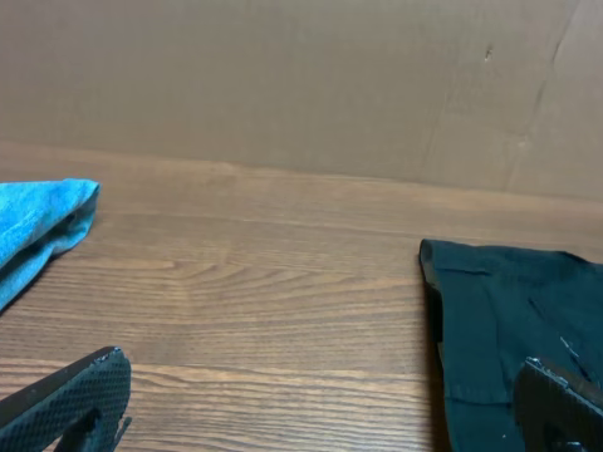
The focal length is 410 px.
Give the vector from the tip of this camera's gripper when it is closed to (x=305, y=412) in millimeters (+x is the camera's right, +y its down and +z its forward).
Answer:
(-2, 90, 174)

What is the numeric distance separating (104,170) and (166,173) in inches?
3.05

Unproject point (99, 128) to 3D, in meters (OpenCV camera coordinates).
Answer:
(-0.280, -0.136, 0.585)

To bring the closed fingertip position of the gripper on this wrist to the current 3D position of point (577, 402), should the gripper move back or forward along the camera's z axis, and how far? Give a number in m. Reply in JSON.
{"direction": "back", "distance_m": 0.025}

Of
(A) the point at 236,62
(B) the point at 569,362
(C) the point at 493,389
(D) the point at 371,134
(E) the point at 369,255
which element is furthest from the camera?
(D) the point at 371,134

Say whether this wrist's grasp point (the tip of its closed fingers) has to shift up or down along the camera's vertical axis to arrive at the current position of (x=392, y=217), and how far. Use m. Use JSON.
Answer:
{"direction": "up", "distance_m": 0.044}

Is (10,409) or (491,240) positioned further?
(491,240)

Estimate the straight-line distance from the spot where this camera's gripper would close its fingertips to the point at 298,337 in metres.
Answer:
0.238

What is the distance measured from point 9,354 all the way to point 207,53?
16.05 inches

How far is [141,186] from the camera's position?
1.711 ft

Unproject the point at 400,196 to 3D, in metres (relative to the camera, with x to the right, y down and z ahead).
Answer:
(0.143, -0.042, 0.581)

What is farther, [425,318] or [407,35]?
[407,35]

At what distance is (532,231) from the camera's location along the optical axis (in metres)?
0.532

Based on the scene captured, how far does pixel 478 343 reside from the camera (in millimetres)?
286

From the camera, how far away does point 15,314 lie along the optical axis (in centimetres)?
31.9

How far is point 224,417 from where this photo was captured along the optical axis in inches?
10.28

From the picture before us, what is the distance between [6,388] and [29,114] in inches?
17.35

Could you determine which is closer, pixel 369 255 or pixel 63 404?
pixel 63 404

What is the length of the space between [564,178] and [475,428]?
561 millimetres

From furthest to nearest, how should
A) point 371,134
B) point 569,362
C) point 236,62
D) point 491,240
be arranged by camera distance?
point 371,134, point 236,62, point 491,240, point 569,362

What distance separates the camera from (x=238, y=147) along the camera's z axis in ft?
1.981

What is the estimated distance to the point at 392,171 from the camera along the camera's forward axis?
0.627 meters

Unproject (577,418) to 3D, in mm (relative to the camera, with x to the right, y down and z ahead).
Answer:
(50, 35, 70)

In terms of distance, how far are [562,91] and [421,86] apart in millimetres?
213

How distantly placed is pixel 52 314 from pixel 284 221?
0.246 m

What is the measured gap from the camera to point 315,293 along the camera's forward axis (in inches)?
14.80

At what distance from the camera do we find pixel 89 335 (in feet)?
1.009
